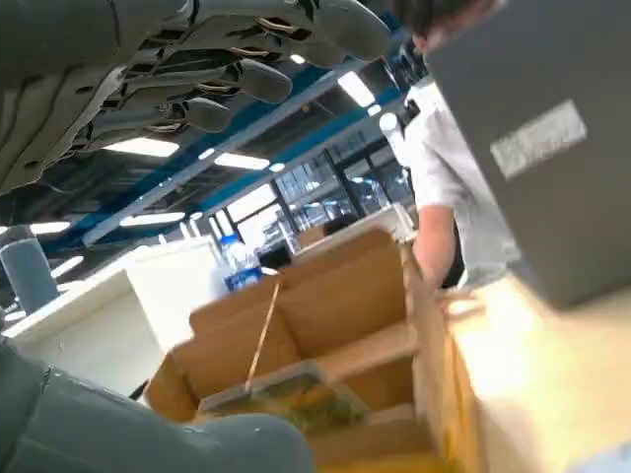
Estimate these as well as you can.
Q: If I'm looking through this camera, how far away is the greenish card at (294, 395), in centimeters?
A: 17.1cm from the camera.
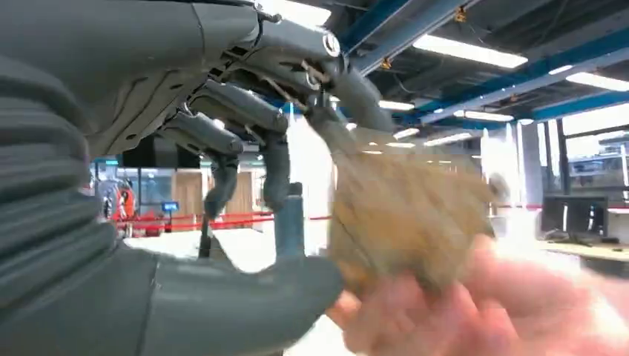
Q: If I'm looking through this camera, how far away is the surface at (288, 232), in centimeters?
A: 70.9cm from the camera.
